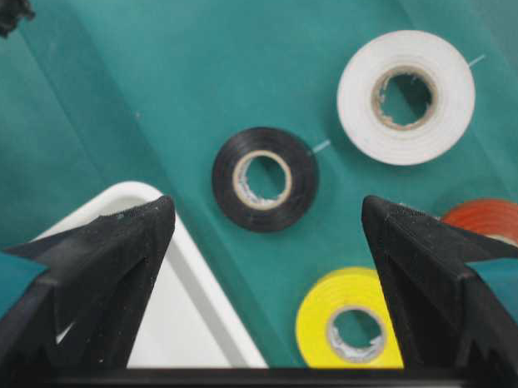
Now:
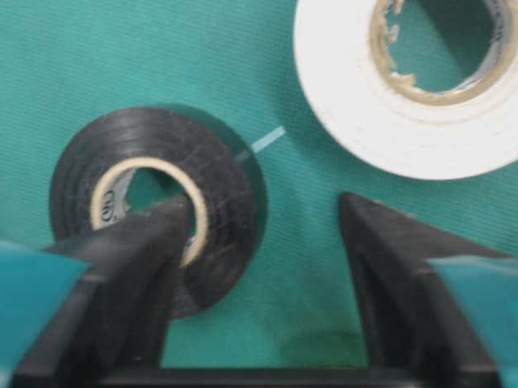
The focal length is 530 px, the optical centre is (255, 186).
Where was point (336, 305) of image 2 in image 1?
[352, 231]
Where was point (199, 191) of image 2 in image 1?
[288, 167]
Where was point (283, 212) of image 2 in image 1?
[327, 183]
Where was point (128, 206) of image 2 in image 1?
[247, 178]
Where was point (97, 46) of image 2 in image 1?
[237, 96]
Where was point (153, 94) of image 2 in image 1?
[264, 121]
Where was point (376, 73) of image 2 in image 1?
[374, 115]
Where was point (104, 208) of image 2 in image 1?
[239, 177]
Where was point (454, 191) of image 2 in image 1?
[412, 173]
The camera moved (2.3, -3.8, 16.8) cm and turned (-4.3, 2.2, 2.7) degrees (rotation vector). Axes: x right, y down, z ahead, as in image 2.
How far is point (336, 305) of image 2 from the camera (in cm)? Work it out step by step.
Match in image 1: (352, 231)
Lens distortion: small
With the camera's turn undone = (352, 231) rotated by (4.3, -2.2, -2.7) degrees = (332, 187)
Shift in y = 187 − 305 = -118 px
Pixels from centre = 187 − 186 = 1 px
Depth = (focal length × move down − pixels from centre × move ahead) / shift = (530 × (-3.8) − 1 × 16.8) / (-118) = (-2014 − 16.8) / (-118) = -2030.8 / (-118) = 17.2 cm
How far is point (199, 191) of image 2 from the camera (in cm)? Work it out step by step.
Match in image 1: (288, 167)
Lens distortion: small
With the camera's turn undone = (288, 167) rotated by (4.3, -2.2, -2.7) degrees = (266, 126)
Shift in x = 266 − 199 = 67 px
Pixels from centre = 266 − 255 = 11 px
Depth = (focal length × move right − pixels from centre × move ahead) / shift = (530 × 2.3 − 11 × 16.8) / 67 = (1219 − 184.8) / 67 = 1034.2 / 67 = 15.4 cm
